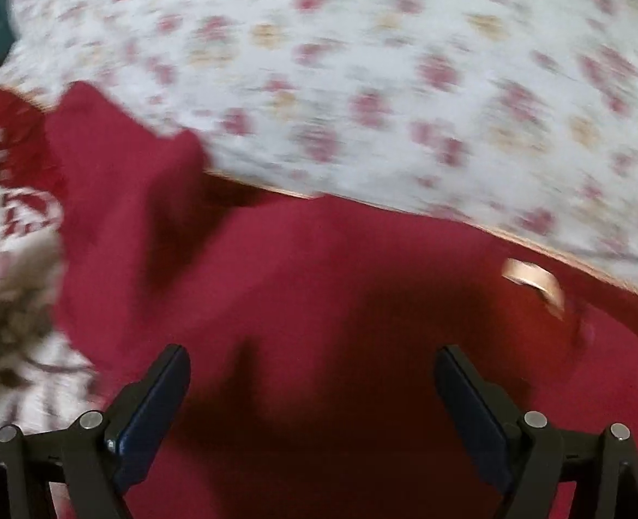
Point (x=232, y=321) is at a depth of 15.4cm.
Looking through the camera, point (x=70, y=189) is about 25.9cm away.
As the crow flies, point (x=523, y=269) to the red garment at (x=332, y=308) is 13.5cm.
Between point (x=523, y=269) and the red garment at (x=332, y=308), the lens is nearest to the red garment at (x=332, y=308).
